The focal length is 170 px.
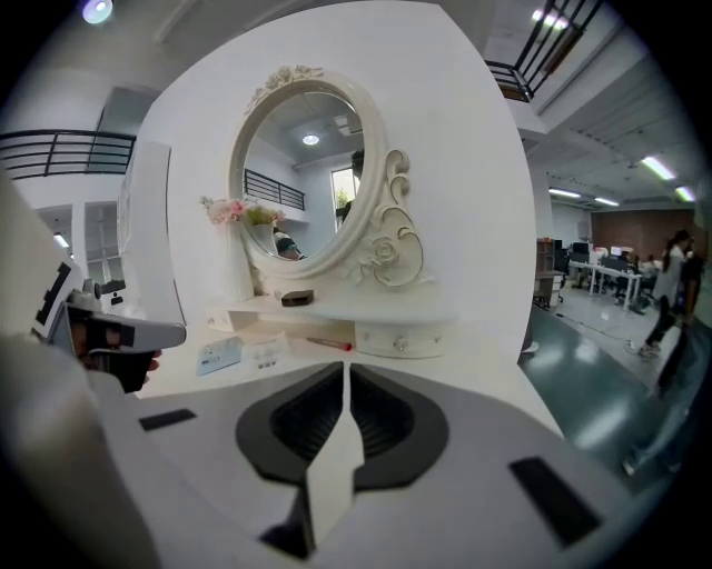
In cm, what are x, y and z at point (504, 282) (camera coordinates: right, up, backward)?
(37.1, 0.2, -32.5)

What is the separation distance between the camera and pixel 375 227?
359 millimetres

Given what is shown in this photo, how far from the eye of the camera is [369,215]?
35.1 cm

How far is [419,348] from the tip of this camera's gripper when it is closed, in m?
0.213

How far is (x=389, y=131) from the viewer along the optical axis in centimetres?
30.6

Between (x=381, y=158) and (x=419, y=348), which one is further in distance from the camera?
(x=381, y=158)

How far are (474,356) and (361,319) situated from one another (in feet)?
0.738

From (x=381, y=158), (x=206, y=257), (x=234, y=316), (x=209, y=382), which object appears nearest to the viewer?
(x=209, y=382)

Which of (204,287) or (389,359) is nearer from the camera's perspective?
(389,359)

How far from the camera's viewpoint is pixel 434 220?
334mm

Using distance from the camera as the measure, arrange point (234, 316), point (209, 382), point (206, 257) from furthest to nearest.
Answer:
point (206, 257) > point (234, 316) > point (209, 382)

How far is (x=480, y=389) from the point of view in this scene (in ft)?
0.606

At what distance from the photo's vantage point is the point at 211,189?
0.472 metres

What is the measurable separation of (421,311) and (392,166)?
11.98 inches

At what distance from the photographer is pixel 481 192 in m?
0.298

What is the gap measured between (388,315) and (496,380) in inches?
8.11

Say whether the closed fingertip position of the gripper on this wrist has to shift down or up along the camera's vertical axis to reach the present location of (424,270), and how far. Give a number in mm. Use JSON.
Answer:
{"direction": "up", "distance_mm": 82}

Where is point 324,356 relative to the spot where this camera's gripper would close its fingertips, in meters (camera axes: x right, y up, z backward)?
(-0.047, -0.091, -0.210)

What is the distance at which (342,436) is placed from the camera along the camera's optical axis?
155 mm

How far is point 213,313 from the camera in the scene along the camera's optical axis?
0.431 metres

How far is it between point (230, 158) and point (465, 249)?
74.7 cm

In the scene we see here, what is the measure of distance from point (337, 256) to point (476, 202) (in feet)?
1.138

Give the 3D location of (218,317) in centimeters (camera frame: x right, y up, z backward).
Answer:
(-40.4, -10.2, -42.8)

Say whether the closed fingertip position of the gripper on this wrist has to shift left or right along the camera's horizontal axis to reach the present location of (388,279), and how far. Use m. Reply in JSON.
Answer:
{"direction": "right", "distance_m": 0.092}

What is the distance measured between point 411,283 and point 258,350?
1.228 feet

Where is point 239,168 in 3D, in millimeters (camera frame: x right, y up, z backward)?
(-383, 397, -446)

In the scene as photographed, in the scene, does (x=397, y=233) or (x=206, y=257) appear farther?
(x=206, y=257)
